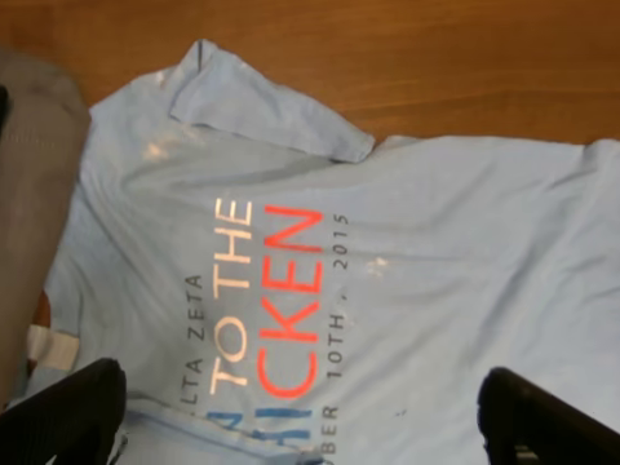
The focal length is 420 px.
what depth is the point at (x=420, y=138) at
44.4 centimetres, roughly.
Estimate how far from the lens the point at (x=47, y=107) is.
28.8 centimetres or so.
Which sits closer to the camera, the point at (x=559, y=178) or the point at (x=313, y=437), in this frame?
That would be the point at (x=313, y=437).
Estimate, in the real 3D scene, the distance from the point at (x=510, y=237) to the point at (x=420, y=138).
Straight line: 15.0 centimetres.
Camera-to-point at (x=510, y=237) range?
46.5 centimetres.
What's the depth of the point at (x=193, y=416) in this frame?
The depth is 36.4 centimetres.
